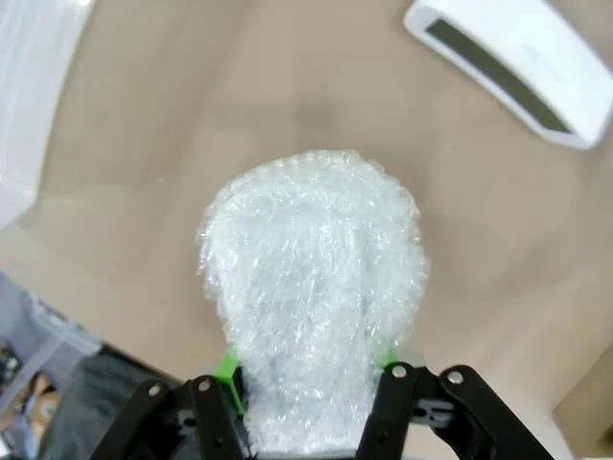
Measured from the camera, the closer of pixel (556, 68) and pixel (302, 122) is pixel (556, 68).
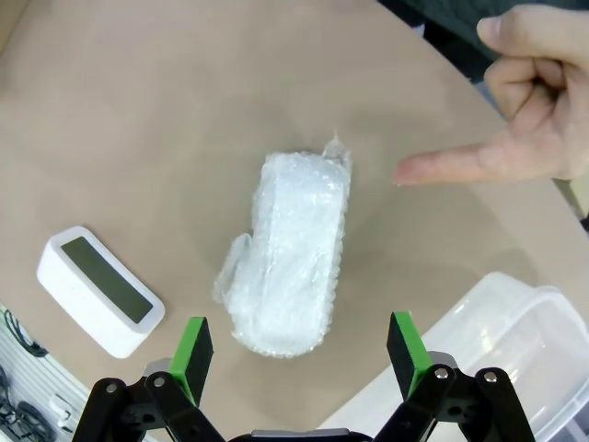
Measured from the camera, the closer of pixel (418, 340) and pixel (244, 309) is pixel (418, 340).
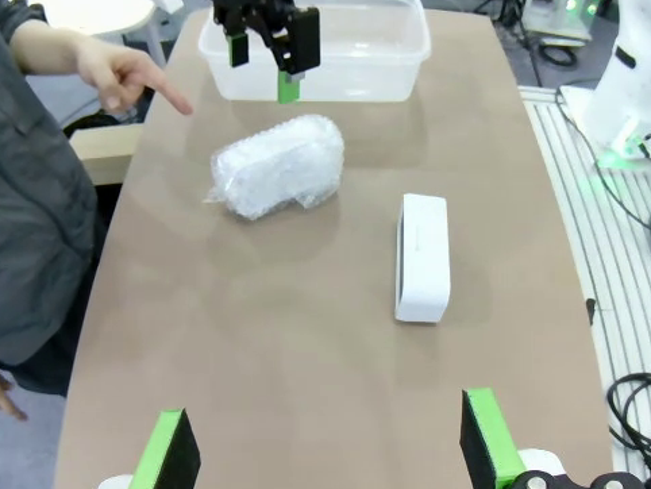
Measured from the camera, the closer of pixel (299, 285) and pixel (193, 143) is pixel (299, 285).
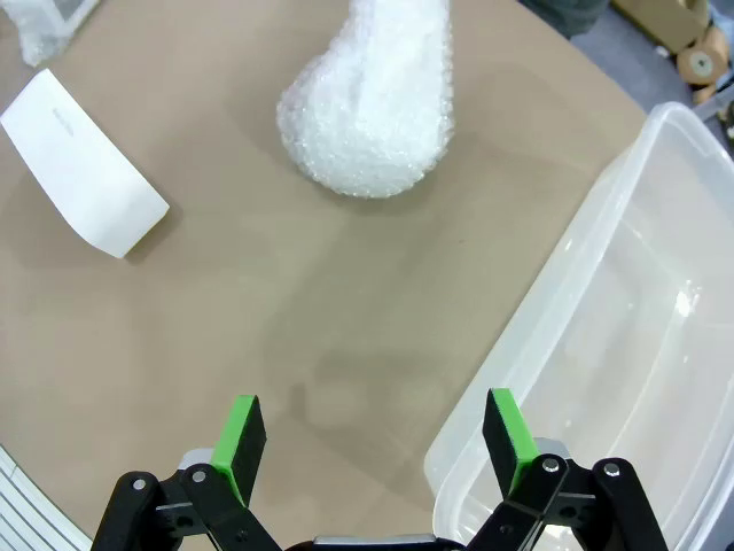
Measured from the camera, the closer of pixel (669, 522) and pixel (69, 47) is pixel (669, 522).
